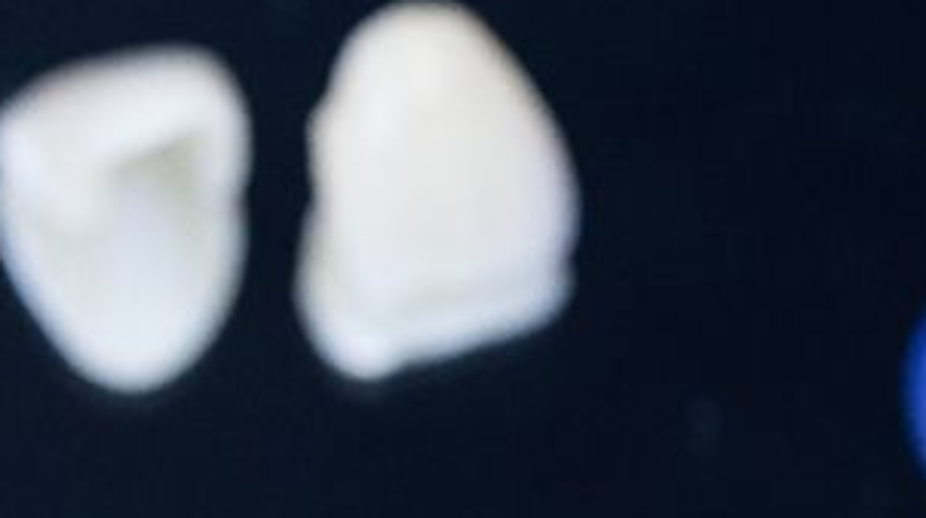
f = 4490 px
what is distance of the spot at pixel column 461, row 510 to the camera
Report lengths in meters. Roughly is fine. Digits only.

0.16

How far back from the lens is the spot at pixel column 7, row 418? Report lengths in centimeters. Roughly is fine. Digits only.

16

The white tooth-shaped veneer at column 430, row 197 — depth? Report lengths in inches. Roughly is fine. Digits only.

6

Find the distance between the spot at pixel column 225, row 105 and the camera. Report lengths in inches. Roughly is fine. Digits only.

6

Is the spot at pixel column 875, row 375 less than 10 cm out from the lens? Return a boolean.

False

